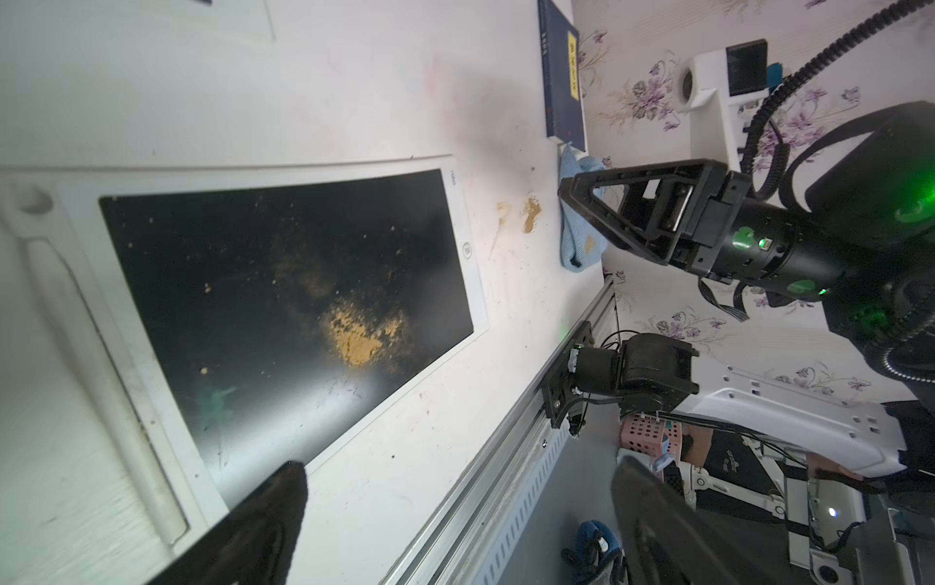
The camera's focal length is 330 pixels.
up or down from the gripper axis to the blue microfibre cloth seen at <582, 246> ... down
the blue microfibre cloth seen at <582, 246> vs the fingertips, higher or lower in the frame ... higher
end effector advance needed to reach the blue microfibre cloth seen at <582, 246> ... 40 cm
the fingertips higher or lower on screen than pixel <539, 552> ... higher
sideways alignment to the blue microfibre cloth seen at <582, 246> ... right: 18 cm
